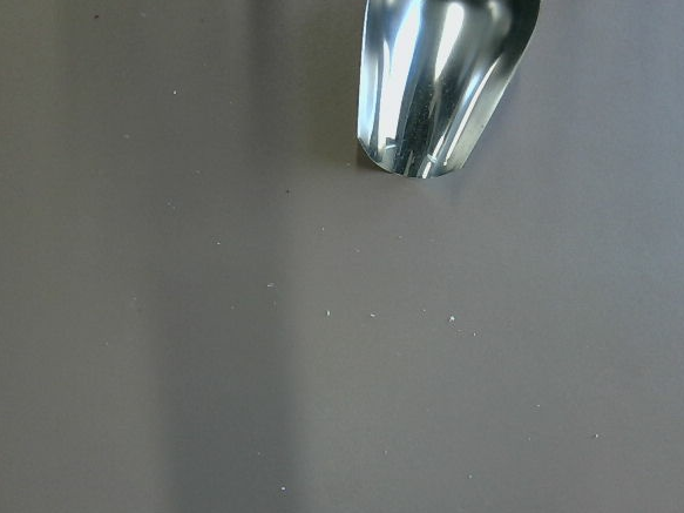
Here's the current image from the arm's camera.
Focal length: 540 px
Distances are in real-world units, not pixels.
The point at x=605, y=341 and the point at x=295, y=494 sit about 23 cm from each other.
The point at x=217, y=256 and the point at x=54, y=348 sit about 13 cm from each other.
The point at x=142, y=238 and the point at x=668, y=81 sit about 35 cm from each other.
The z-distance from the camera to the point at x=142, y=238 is 36 cm.
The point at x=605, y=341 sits 36 cm from the camera.
